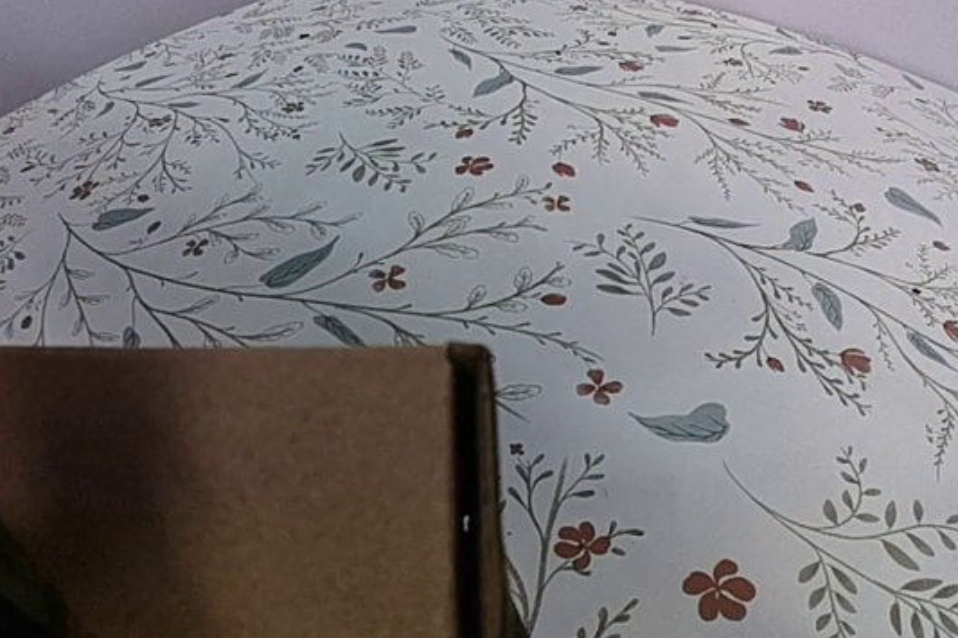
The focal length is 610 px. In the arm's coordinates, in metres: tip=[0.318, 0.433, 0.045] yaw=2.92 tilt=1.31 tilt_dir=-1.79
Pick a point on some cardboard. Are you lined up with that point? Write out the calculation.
Cardboard: at (261, 527)
Going straight down, the gripper lands at: (457, 595)
Error right in the picture ~ -0.019 m
Error up in the picture ~ -0.011 m, after correcting for the viewing angle (in raw pixels, the point is above the landing spot)
Picture right, in the arm's axes = (cos(yaw), sin(yaw)) = (cos(2.92), sin(2.92)) = (-0.976, 0.220)
Picture up, in the arm's axes = (-sin(yaw), cos(yaw)) = (-0.220, -0.976)
Move = error right * picture right + error up * picture up = -0.019 * (-0.976, 0.220) + (-0.011) * (-0.220, -0.976) = (0.021, 0.007) m
Goal = tip + move = (0.318, 0.433) + (0.021, 0.007) = (0.339, 0.440) m
Length of the move = sqrt(0.021**2 + 0.007**2) = 0.022 m
Lined up (within 0.02 m)? 0.022 >= 0.02, so no
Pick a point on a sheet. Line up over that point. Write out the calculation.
Sheet: at (725, 238)
Going straight down, the gripper lands at: (457, 595)
Error right in the picture ~ 0.105 m
Error up in the picture ~ 0.138 m
Picture right, in the arm's axes = (cos(yaw), sin(yaw)) = (cos(2.92), sin(2.92)) = (-0.976, 0.220)
Picture up, in the arm's axes = (-sin(yaw), cos(yaw)) = (-0.220, -0.976)
Move = error right * picture right + error up * picture up = 0.105 * (-0.976, 0.220) + 0.138 * (-0.220, -0.976) = (-0.133, -0.112) m
Goal = tip + move = (0.318, 0.433) + (-0.133, -0.112) = (0.185, 0.321) m
Length of the move = sqrt((-0.133)**2 + (-0.112)**2) = 0.174 m
Lined up before moving (within 0.02 m)? 0.174 >= 0.02, so no
